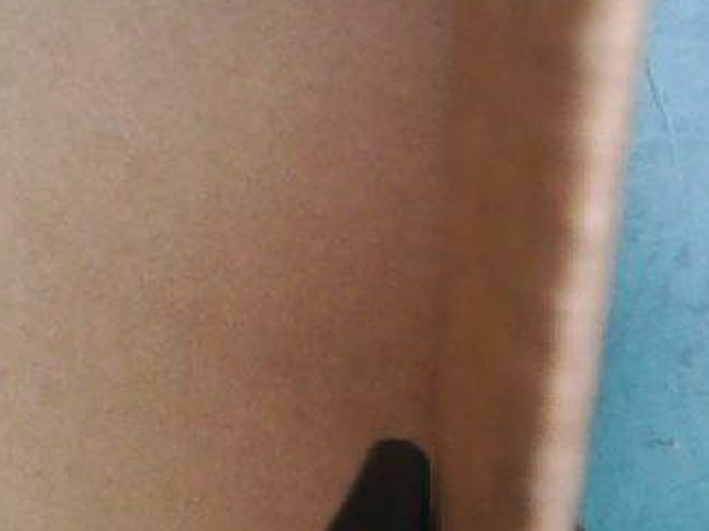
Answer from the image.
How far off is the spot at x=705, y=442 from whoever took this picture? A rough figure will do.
202 mm.
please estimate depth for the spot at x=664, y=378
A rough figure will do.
201 mm.
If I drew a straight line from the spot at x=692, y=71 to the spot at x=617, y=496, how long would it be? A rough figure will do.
81 mm.
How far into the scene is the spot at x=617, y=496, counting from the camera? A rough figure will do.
205 mm.
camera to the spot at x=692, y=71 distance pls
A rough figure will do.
191 mm.
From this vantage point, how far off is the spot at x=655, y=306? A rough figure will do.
199 mm.
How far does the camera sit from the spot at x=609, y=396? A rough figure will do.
202 mm.
